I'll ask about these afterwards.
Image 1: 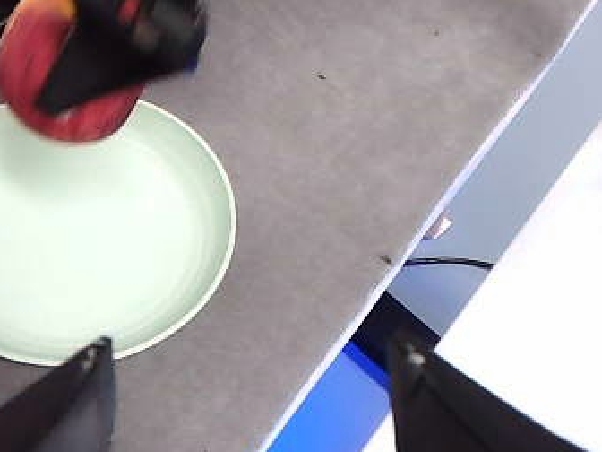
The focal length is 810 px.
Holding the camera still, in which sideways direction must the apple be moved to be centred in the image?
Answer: Right
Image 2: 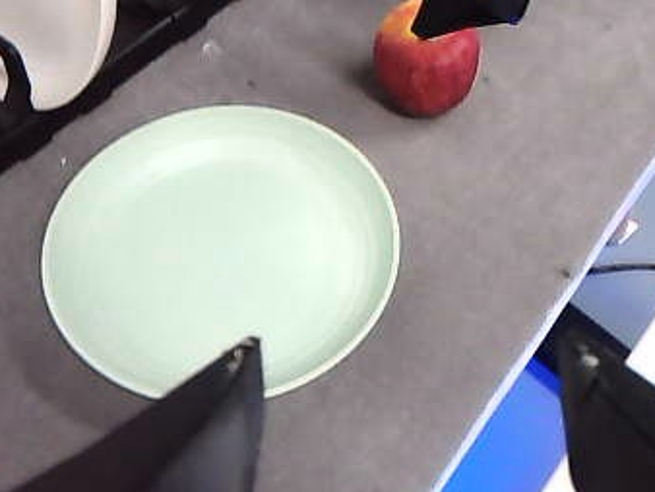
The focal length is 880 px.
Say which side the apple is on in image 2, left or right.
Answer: Right
